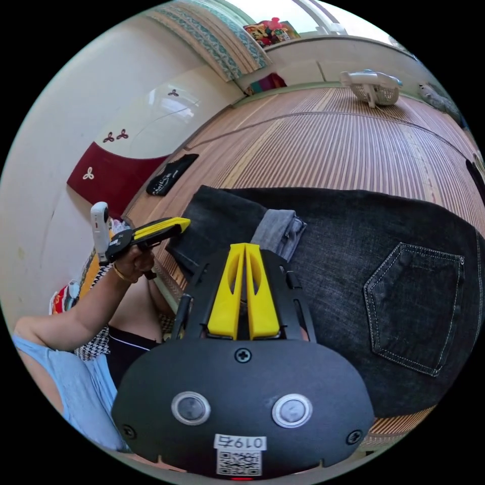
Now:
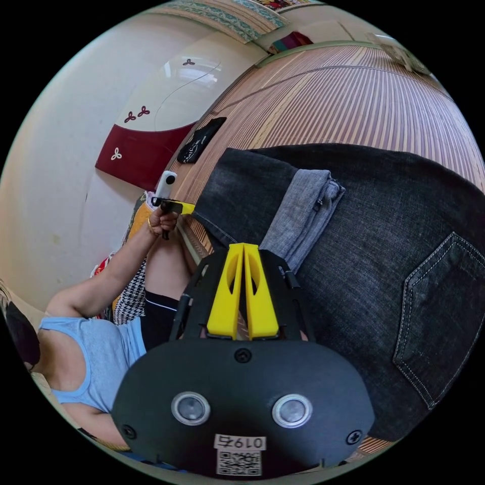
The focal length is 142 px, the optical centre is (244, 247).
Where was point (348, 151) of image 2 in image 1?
[308, 193]
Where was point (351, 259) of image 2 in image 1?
[317, 279]
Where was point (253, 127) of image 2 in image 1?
[225, 167]
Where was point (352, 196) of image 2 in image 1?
[312, 229]
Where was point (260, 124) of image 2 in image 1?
[232, 166]
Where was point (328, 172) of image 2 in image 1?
[293, 211]
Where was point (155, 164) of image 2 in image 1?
[123, 192]
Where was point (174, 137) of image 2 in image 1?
[145, 166]
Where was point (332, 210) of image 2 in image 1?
[296, 242]
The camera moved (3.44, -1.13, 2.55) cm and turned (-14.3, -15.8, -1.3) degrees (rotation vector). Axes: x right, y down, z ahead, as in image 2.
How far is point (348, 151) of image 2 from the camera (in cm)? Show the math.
Same point in image 1: (308, 193)
Lens distortion: too large to triangulate
Estimated depth ≈ 17.4 cm
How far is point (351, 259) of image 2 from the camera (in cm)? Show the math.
Same point in image 1: (317, 279)
Lens distortion: too large to triangulate
Estimated depth ≈ 16.6 cm
